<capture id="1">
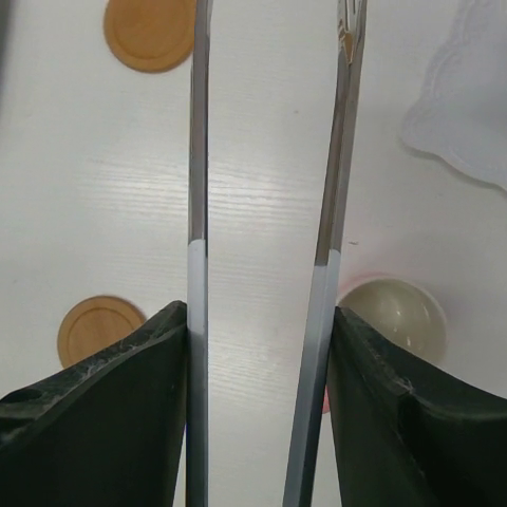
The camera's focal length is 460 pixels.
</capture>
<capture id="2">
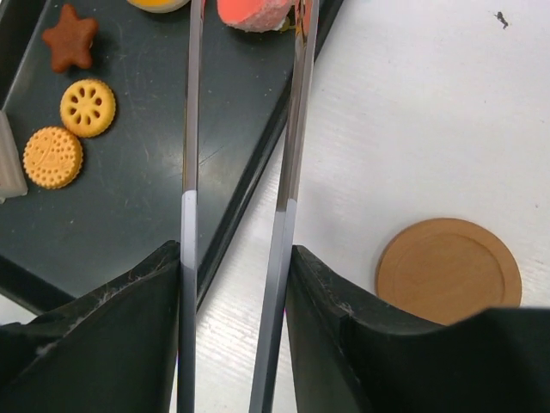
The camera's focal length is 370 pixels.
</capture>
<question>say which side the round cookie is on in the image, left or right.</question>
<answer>Left</answer>
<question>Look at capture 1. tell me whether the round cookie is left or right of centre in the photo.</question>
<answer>Left</answer>
